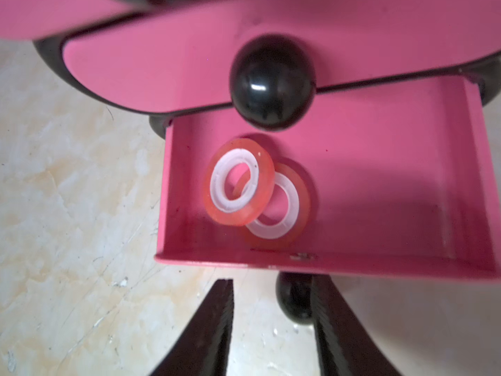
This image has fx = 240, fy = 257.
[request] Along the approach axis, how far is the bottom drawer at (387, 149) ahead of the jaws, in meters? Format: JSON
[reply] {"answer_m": 0.071}
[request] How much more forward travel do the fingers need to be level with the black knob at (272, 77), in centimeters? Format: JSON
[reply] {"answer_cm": 1.5}
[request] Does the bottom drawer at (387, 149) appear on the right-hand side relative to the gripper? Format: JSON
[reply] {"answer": true}
